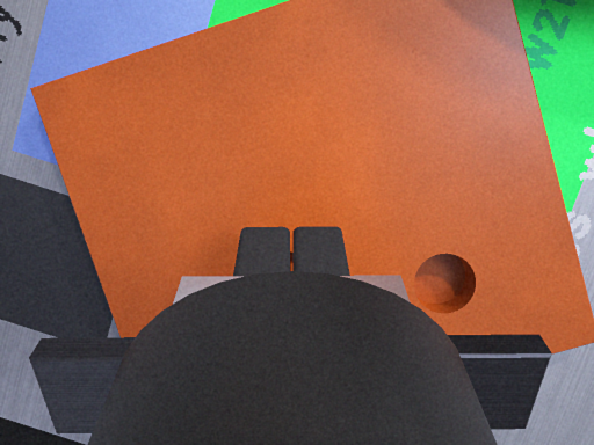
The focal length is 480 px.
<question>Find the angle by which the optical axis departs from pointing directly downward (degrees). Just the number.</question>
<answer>7</answer>
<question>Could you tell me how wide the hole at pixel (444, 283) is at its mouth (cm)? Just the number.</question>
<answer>2.0</answer>
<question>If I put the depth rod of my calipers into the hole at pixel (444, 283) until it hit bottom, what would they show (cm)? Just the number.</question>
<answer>1.1</answer>
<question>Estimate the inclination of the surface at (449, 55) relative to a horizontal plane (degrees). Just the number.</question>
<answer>0</answer>
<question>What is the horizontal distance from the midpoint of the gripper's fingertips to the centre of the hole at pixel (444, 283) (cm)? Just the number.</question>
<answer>5.1</answer>
